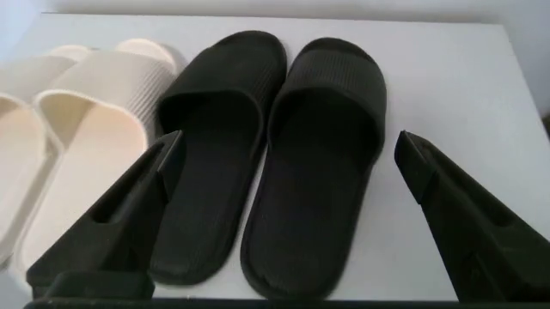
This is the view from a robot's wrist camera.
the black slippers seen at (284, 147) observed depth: 26 cm
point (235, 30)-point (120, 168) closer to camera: point (120, 168)
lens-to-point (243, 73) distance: 27 cm
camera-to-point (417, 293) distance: 21 cm
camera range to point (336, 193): 24 cm
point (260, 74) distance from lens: 27 cm
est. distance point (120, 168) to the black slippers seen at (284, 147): 14 cm
